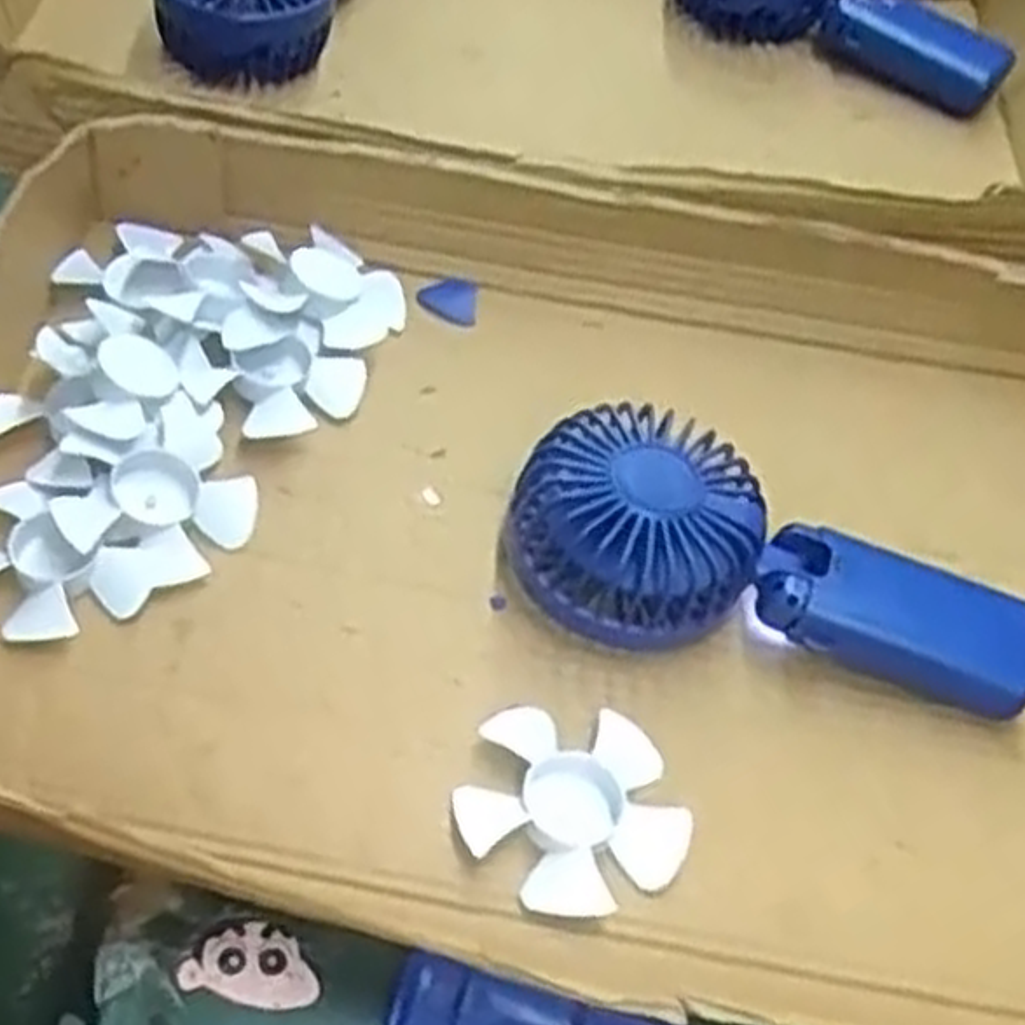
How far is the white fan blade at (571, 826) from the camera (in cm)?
40.5
